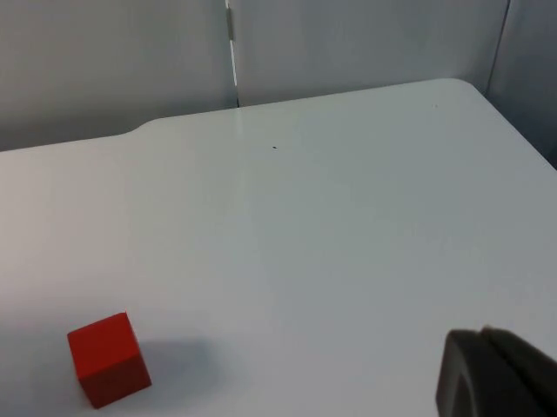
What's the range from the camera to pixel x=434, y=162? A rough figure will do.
68 centimeters
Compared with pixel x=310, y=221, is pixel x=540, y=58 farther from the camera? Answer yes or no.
yes
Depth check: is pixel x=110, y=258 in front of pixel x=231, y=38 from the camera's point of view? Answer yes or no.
yes
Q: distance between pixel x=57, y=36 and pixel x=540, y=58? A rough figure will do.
72 centimeters
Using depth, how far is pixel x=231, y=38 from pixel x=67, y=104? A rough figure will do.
26 centimeters
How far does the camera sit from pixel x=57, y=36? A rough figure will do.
71 centimeters
